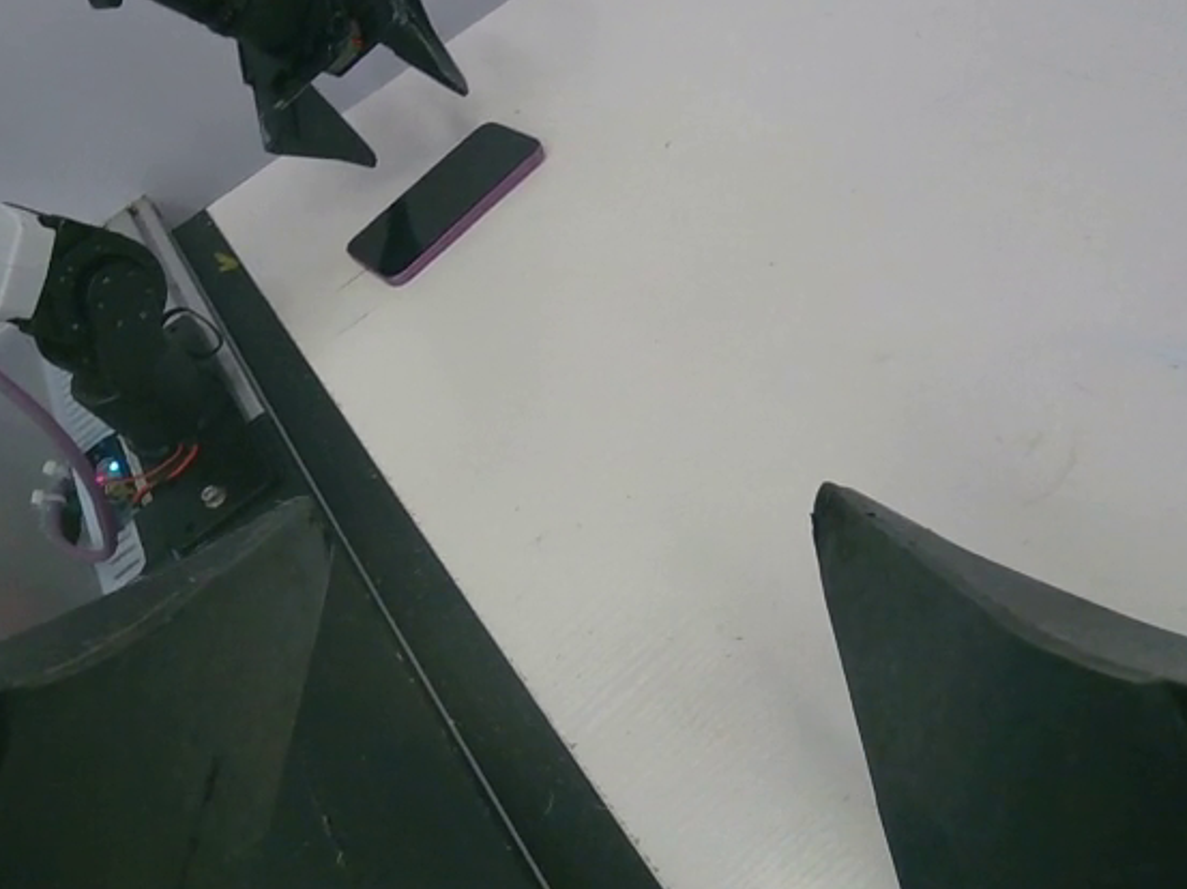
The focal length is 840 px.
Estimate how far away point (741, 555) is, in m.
0.37
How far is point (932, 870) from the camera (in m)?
0.10
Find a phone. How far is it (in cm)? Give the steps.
Pixel: (496, 157)
Edge pixels: (370, 269), (522, 134)
Size in pixels = sqrt((522 - 370)^2 + (269 - 134)^2) = 203 px
Actual size: about 14.6 cm
Distance from the camera = focal length * actual size / size in pixels = 840 * 14.6 / 203 = 60.4 cm
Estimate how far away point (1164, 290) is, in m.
0.38
